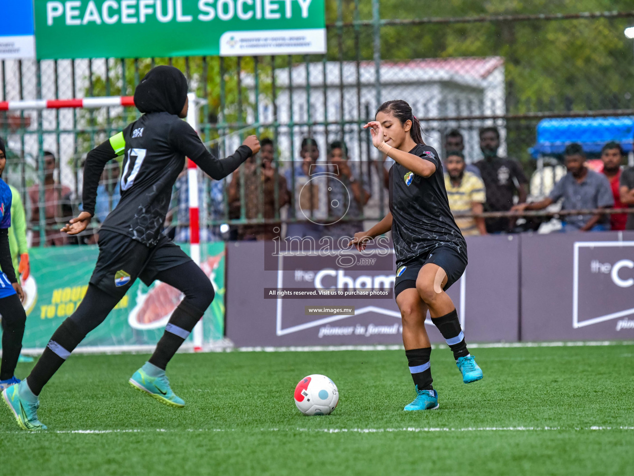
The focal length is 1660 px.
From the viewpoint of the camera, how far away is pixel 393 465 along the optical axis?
7.11 m

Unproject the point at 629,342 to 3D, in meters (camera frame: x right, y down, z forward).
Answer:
(3.34, 1.11, 17.74)

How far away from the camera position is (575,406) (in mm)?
10052

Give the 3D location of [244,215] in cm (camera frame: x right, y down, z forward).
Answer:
(-84, -26, 1907)

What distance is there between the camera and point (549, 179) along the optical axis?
29691mm

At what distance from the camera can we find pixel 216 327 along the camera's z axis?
61.0ft

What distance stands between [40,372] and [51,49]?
400 inches

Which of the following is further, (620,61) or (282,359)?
(620,61)

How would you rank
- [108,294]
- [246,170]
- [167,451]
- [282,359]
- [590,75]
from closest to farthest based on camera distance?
[167,451] → [108,294] → [282,359] → [246,170] → [590,75]

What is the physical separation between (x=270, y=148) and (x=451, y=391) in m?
8.51

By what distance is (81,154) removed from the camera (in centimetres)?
2387

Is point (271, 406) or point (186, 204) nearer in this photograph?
point (271, 406)

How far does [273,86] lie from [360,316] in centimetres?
273

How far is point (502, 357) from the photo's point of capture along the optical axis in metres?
15.7

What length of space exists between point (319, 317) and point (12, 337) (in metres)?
6.43

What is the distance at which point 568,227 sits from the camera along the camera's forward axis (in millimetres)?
19231

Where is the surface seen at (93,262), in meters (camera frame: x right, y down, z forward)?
(-2.51, 0.28, 18.72)

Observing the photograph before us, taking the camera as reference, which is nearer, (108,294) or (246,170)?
(108,294)

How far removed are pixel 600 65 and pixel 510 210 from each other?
819 inches

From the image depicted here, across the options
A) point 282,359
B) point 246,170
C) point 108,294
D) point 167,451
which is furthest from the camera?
point 246,170

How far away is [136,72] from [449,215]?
9.01 m

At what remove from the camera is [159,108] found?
980cm

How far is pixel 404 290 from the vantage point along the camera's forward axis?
1015cm
